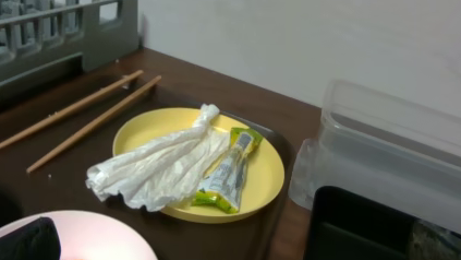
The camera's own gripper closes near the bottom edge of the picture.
Distance between end-effector fingertips and the white bowl @ (98, 239)? -> approx. 7.4 in
Estimate the left/right move needed to align the gripper with the yellow plate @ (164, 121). -> 3.2 in left
What distance along the pointing axis separates the jaws from the yellow plate? -> approx. 12.7 in
